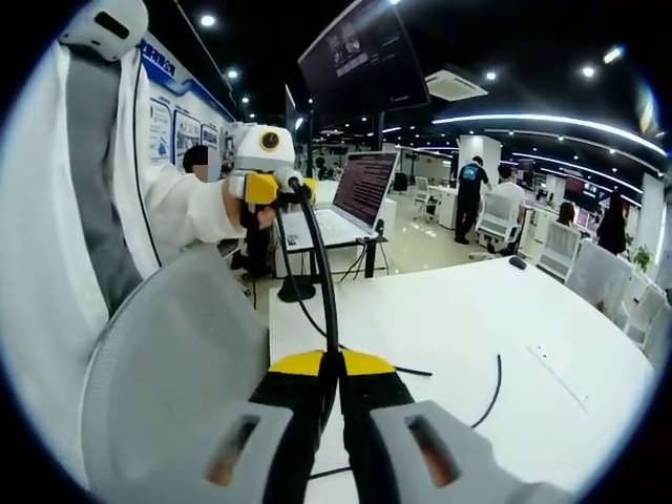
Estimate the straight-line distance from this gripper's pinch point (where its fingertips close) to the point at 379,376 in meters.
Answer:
0.05

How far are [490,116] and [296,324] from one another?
196.38 inches

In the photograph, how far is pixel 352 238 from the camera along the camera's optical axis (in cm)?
59.6

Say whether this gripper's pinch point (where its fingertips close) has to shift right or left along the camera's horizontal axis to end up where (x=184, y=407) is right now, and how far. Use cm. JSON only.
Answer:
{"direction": "left", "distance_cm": 19.3}

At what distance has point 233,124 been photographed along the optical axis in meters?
3.52

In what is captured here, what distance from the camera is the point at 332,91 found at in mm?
619

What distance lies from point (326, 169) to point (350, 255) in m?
3.02

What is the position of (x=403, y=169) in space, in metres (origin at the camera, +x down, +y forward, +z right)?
(-2.115, 5.135, 1.709)

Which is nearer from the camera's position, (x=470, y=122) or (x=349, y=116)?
(x=349, y=116)

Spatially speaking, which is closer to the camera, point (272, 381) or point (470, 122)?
point (272, 381)

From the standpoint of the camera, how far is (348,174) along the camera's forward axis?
0.80 metres

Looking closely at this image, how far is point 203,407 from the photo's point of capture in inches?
8.05

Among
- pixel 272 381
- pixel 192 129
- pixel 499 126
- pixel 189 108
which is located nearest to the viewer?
pixel 272 381

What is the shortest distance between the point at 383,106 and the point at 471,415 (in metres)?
0.71

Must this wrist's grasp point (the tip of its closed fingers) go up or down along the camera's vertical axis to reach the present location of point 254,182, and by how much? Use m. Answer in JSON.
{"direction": "up", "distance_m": 0.122}

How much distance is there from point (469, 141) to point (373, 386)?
6.39 m

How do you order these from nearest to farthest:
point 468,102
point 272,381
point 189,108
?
point 272,381 → point 189,108 → point 468,102

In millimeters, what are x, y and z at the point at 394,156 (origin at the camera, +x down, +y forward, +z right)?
(-264, 553, 160)

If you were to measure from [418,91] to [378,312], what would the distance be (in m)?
0.53

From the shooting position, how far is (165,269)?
0.812 feet

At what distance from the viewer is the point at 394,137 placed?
486.1cm

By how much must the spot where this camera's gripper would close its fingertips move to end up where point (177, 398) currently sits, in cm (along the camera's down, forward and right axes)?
(11.7, 5.0, -19.9)

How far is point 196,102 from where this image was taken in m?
2.00

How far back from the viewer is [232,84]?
102.60 inches

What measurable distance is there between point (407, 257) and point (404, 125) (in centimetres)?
385.4

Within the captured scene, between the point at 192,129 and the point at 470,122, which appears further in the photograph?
the point at 470,122

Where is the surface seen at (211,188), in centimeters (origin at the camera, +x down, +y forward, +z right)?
(-9.9, 28.9, -18.9)
